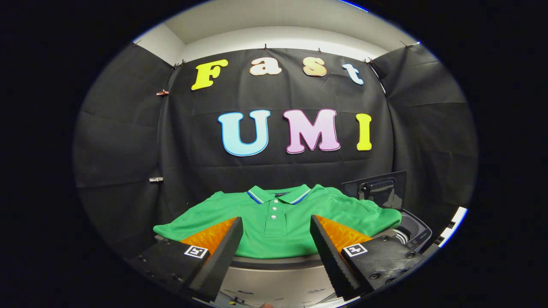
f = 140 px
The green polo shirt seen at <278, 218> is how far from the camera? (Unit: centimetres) Approx. 23.3 cm
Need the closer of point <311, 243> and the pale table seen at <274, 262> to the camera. The pale table seen at <274, 262>
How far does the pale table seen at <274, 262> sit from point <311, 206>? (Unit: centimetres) Approx. 15.2 cm
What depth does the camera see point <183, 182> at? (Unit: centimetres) Approx. 82.6 cm
